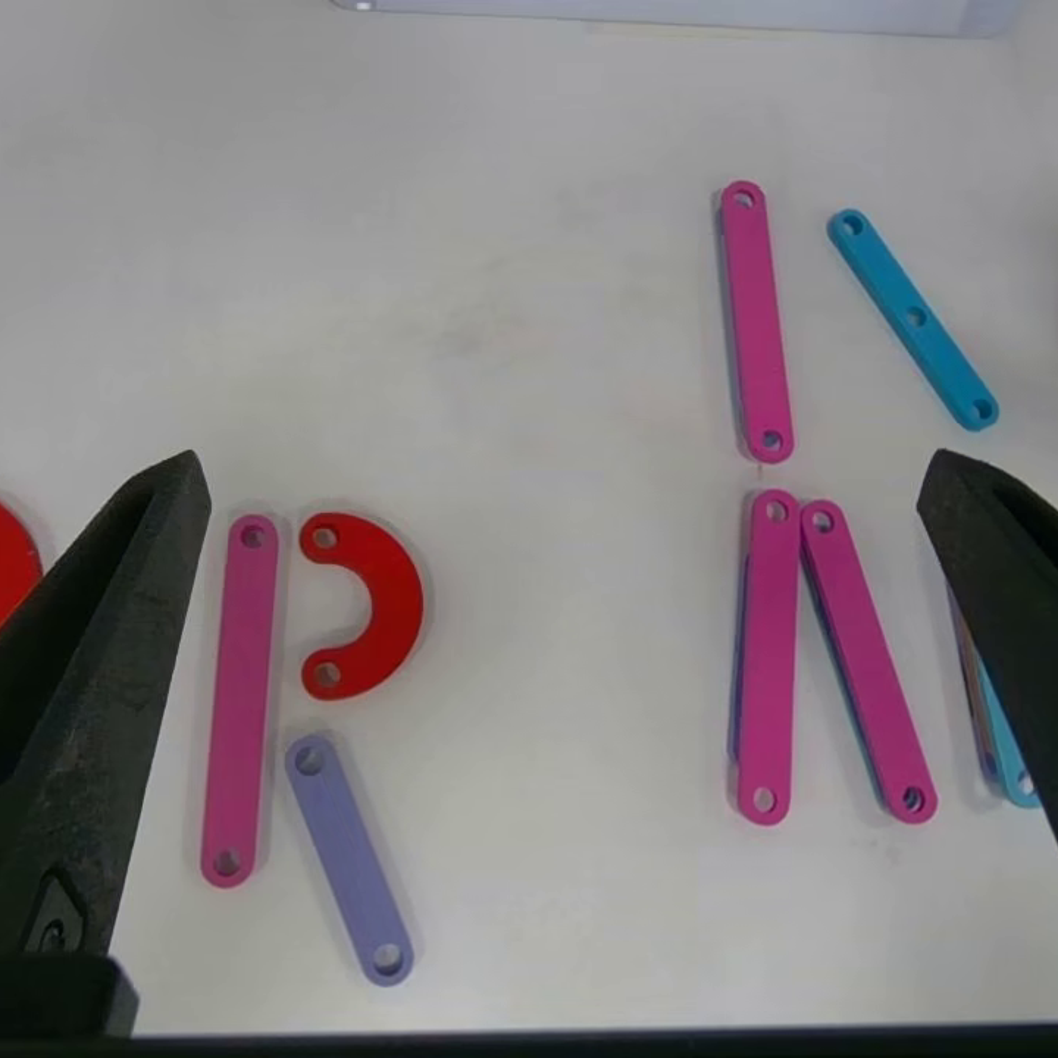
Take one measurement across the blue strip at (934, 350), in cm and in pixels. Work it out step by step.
True size ≈ 12.0 cm
Opposite edges: (838, 213), (987, 426)
Size in pixels = √((987 - 838)² + (426 - 213)²) = 260 px
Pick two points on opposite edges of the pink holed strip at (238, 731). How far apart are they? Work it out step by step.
True size ≈ 12.9 cm
Opposite edges: (226, 887), (256, 516)
Size in pixels = √((256 - 226)² + (887 - 516)²) = 372 px
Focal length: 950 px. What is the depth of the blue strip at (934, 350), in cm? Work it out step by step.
Distance from the camera = focal length × true size / size in pixels = 950 × 12.0 / 260 = 43.8 cm
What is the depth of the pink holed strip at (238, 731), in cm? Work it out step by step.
Distance from the camera = focal length × true size / size in pixels = 950 × 12.9 / 372 = 32.9 cm
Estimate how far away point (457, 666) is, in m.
0.353
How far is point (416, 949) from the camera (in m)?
0.324
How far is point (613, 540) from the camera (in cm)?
37.8
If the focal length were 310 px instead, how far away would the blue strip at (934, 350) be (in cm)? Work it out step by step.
Distance from the camera = focal length × true size / size in pixels = 310 × 12.0 / 260 = 14.3 cm
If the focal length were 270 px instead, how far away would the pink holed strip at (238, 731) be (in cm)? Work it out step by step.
Distance from the camera = focal length × true size / size in pixels = 270 × 12.9 / 372 = 9.4 cm
